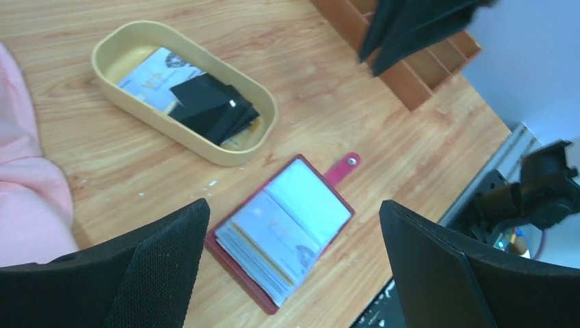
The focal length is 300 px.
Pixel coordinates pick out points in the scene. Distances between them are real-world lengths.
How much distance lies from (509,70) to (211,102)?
632mm

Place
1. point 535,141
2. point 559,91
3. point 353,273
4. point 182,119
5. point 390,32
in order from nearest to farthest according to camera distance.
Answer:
point 390,32
point 182,119
point 353,273
point 559,91
point 535,141

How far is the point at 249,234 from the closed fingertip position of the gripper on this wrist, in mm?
150

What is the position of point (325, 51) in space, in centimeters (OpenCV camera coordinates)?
(4.9, -19.0, 48.4)

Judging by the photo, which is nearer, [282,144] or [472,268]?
[472,268]

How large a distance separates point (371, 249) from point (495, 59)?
0.54 meters

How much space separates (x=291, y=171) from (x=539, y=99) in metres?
0.59

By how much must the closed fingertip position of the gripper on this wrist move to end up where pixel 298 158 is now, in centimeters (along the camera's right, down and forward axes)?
(0.5, -2.9, 21.8)

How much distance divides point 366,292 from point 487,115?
0.48 metres

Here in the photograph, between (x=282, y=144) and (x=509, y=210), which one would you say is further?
(x=509, y=210)

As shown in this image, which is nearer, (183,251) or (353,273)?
(183,251)

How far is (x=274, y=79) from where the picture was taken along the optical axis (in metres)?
0.42

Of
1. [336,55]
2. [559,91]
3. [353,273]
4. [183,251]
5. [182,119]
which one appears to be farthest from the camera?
[559,91]

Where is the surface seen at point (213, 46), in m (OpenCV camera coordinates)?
(-0.111, -0.165, 0.400)

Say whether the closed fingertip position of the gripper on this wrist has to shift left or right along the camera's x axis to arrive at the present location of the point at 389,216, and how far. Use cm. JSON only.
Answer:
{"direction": "right", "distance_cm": 4.4}

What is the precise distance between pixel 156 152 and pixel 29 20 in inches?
7.84

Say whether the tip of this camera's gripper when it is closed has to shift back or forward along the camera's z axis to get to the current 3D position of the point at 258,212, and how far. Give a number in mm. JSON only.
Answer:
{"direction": "forward", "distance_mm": 156}

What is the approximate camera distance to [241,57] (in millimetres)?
410

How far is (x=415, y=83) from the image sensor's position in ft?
1.55

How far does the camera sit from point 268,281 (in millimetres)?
286

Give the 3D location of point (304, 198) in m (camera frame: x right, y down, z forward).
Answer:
(0.011, 0.037, 0.346)

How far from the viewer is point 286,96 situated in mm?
414

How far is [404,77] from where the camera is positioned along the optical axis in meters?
0.48

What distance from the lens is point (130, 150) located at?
0.30 m

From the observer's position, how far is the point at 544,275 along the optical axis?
51 mm

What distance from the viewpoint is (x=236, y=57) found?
40.7 centimetres

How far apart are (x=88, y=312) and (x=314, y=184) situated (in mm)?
302
